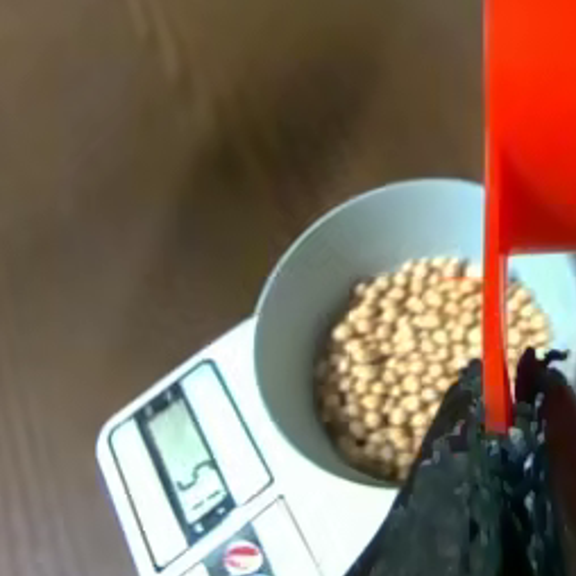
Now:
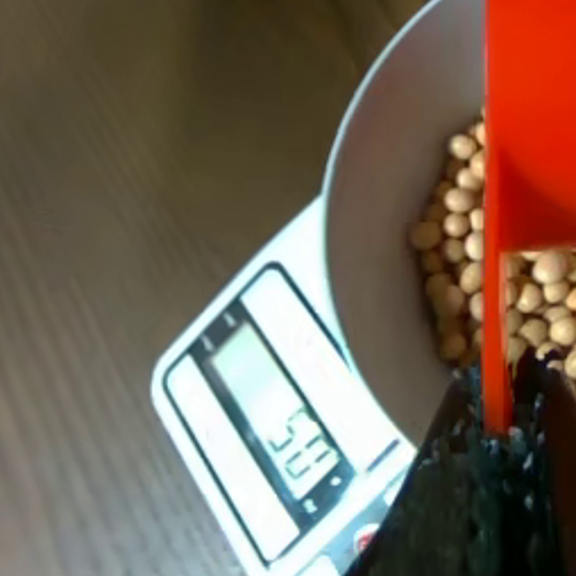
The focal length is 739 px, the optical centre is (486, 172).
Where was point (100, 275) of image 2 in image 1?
[71, 362]
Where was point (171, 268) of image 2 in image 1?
[127, 363]
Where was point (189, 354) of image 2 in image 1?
[133, 418]
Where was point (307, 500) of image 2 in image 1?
[197, 523]
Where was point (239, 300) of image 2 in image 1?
[178, 382]
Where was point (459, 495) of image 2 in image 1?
on the gripper
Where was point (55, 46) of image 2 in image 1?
[73, 196]
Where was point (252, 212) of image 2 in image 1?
[196, 330]
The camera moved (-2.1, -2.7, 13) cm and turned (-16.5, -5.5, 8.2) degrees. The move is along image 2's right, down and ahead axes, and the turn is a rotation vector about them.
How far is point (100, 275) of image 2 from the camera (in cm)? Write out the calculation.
In image 1: (71, 362)
Lens distortion: small
With the camera's turn undone = (71, 362) rotated by (16.5, 5.5, -8.2) degrees = (188, 189)
Shift in x = 188 - 100 = 88 px
Pixels from centre = 188 - 486 = -298 px
Depth = (focal length × move right - pixels from centre × move ahead) / shift = (739 × (-2.1) - (-298) × 13) / 88 = (-1551.9 - (-3874)) / 88 = 2322.1 / 88 = 26.4 cm
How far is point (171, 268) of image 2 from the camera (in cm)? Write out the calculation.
In image 1: (127, 363)
Lens distortion: small
With the camera's turn undone = (127, 363) rotated by (16.5, 5.5, -8.2) degrees = (237, 184)
Shift in y = 184 - 268 = -84 px
Pixels from centre = 184 - 172 = 12 px
Depth = (focal length × move down - pixels from centre × move ahead) / shift = (739 × (-2.7) - 12 × 13) / (-84) = (-1995.3 - 156) / (-84) = -2151.3 / (-84) = 25.6 cm
